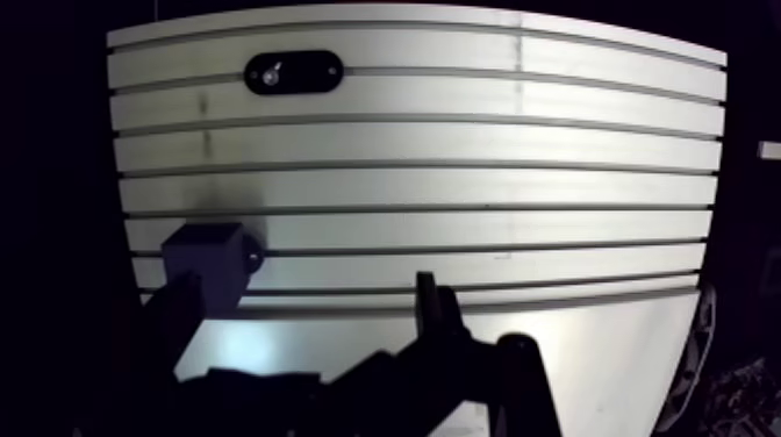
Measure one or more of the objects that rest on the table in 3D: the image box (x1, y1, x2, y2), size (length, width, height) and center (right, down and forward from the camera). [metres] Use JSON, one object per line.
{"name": "black oval plate", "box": [244, 50, 344, 95], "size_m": [0.103, 0.045, 0.030], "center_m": [-0.099, -0.149, 0.430]}

